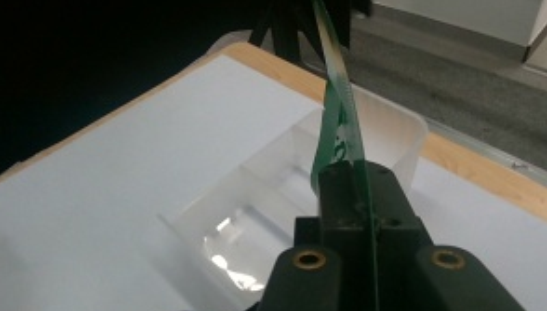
Q1. Say the depth of the spot at 512,0. (Unit: m) Just the number.
A1. 1.45

Q2. Say the depth of the spot at 456,75. (Unit: m) Just the number.
A2. 1.56

Q3. Say the depth of the spot at 131,47. (Unit: m) Just the number.
A3. 1.40

